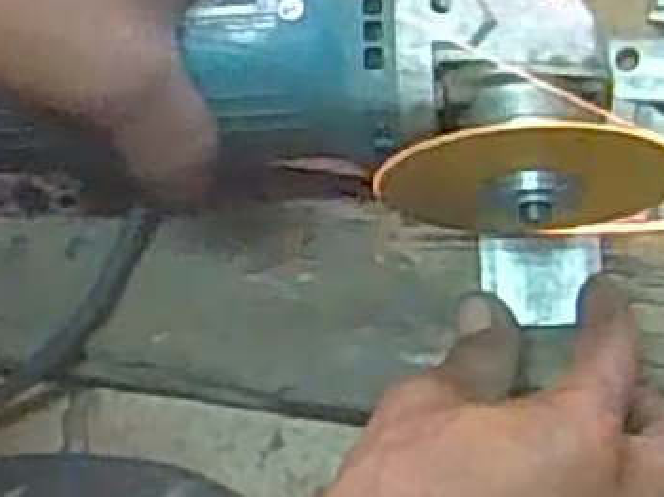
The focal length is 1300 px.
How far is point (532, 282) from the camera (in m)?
0.42
